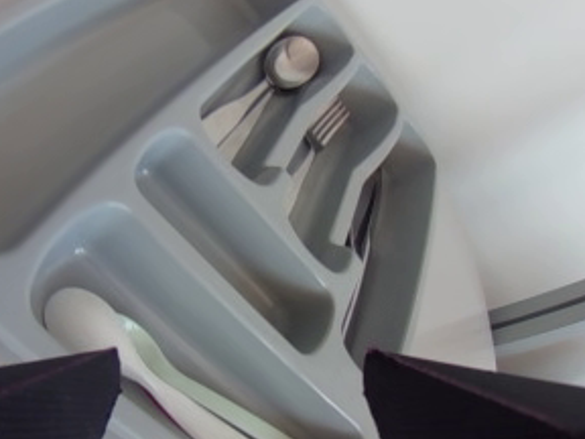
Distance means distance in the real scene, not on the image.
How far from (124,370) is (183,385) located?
32mm

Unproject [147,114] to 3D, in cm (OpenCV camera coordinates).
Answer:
(-6.4, -4.8, 19.6)

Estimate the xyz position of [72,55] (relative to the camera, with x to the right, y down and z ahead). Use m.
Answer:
(-0.119, -0.092, 0.223)

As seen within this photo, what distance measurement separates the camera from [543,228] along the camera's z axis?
0.729 m

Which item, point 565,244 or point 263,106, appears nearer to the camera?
point 263,106

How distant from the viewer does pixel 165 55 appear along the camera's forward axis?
0.919 feet

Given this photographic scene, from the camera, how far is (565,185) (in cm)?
66.9

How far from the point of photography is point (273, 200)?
0.231 m

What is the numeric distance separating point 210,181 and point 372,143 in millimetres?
195

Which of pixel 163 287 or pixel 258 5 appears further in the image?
pixel 258 5

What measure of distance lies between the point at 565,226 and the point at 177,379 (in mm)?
743

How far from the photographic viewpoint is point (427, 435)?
3.00 inches

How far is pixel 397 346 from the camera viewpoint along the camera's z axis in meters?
0.272

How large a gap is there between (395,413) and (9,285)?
0.123 m

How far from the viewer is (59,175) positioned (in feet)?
0.629

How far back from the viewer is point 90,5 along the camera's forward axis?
210 mm

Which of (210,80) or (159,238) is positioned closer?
(159,238)

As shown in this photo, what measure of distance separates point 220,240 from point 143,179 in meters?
0.050

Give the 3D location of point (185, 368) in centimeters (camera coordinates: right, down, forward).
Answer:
(-4.9, 6.9, 20.3)

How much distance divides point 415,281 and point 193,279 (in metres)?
0.182

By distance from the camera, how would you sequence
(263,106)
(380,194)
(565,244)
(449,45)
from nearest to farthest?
(263,106) < (380,194) < (449,45) < (565,244)

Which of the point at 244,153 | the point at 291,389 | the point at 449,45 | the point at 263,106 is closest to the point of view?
the point at 291,389

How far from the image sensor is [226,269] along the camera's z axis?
235mm
